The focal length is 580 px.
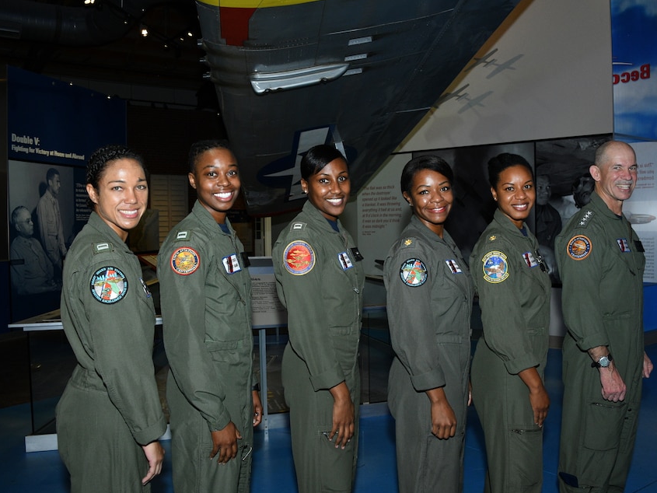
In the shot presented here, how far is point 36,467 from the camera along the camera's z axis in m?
3.61

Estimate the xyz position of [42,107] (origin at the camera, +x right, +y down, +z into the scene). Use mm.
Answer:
(-3853, -1871, 7924)

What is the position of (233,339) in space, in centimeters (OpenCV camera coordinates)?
(-32, 32, 199)

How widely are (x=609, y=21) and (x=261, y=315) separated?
4326 mm

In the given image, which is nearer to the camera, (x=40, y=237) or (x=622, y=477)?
(x=622, y=477)

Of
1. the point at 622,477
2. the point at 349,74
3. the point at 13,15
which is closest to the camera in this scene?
the point at 622,477

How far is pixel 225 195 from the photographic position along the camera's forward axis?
2.09 metres

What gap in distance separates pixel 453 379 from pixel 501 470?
0.40 metres

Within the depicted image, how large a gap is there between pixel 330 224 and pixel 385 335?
2.34 meters

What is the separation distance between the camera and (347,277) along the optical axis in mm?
2118

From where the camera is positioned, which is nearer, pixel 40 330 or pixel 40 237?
pixel 40 330

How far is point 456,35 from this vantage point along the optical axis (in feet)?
15.2

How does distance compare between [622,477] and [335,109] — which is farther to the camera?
[335,109]

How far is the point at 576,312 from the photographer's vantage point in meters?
2.25

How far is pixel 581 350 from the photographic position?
2350 millimetres

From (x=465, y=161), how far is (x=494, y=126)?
1.63ft

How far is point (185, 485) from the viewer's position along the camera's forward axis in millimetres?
1921

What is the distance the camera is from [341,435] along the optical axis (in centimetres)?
196

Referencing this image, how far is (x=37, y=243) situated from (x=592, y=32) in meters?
7.24

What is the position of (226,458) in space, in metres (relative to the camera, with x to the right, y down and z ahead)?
(-0.33, 0.68, 1.88)

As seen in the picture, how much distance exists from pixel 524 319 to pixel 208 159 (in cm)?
129

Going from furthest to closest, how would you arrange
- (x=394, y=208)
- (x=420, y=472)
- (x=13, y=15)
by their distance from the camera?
1. (x=13, y=15)
2. (x=394, y=208)
3. (x=420, y=472)

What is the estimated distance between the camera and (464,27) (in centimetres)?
457
